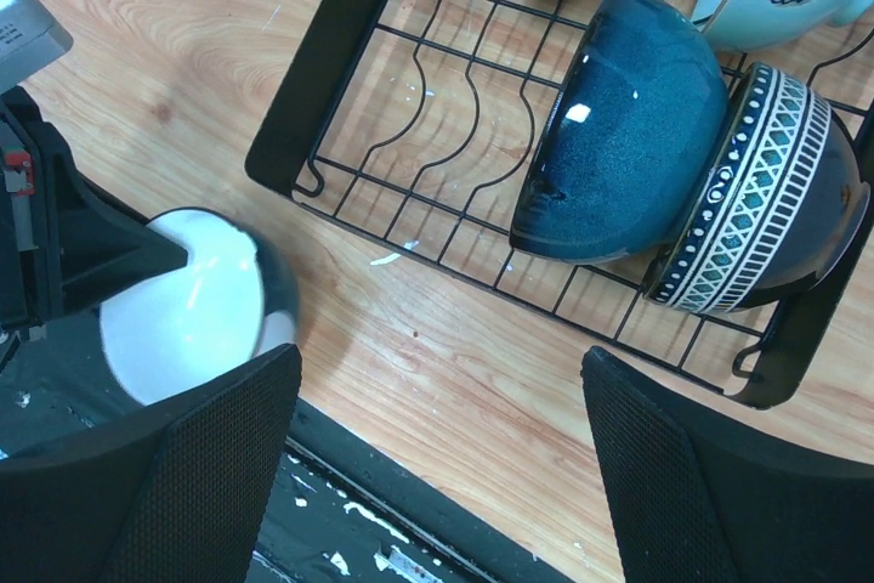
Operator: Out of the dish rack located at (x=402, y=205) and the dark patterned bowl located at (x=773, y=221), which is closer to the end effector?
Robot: The fingertips lie closer to one of the dish rack located at (x=402, y=205) and the dark patterned bowl located at (x=773, y=221): the dark patterned bowl.
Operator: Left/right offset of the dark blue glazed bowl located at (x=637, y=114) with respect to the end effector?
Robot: To be in line with the dark blue glazed bowl located at (x=637, y=114), the fingertips should slide 6.8 cm right.
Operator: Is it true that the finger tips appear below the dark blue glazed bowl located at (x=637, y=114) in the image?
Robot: Yes.
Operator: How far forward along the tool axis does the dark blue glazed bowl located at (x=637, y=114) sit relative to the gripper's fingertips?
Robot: For the fingertips to be even with the dark blue glazed bowl located at (x=637, y=114), the arm must advance 8.2 cm.
